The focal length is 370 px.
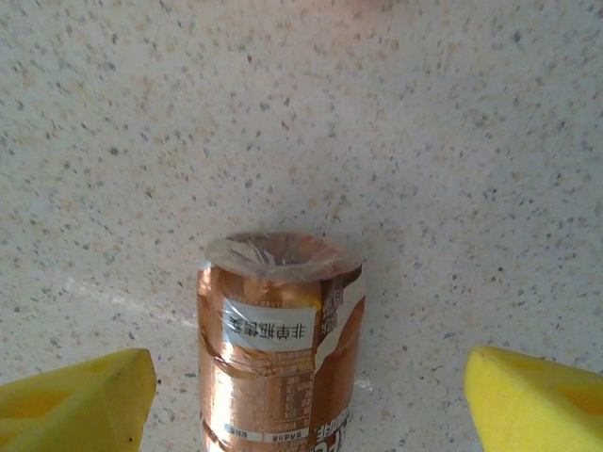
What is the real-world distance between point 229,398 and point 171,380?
2.97 inches

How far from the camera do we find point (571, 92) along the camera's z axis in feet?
0.512

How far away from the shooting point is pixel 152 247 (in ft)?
0.556

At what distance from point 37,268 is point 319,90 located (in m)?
0.155

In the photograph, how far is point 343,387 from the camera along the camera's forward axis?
0.126 m

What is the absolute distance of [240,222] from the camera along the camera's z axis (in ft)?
0.547

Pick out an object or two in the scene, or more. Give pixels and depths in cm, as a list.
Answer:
- copper-labelled bottle (278, 349): 10.8 cm

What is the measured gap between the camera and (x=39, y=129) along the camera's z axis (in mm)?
164

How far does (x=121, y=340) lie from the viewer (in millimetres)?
175

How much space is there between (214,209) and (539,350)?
16.4cm

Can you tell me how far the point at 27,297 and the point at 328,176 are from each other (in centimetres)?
15.4

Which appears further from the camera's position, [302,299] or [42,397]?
[302,299]

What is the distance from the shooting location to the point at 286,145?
0.532 feet

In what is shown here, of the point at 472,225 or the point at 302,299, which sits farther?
the point at 472,225

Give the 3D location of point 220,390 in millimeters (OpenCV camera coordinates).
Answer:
(-26, 51, 117)

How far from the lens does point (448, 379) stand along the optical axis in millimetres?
173

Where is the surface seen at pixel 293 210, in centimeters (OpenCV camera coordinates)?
(-0.4, -0.9, 16.6)

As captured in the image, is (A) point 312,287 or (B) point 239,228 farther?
(B) point 239,228
